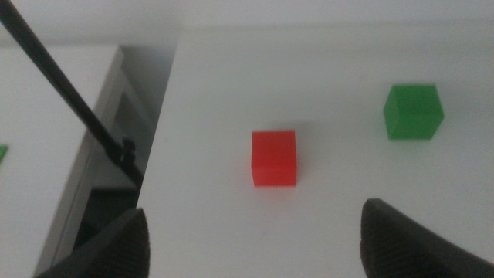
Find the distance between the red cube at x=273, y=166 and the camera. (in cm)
about 38 cm
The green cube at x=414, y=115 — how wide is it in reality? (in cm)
about 7 cm
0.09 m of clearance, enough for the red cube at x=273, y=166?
yep
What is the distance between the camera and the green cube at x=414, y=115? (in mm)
about 402 mm
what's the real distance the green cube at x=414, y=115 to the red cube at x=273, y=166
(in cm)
about 17 cm
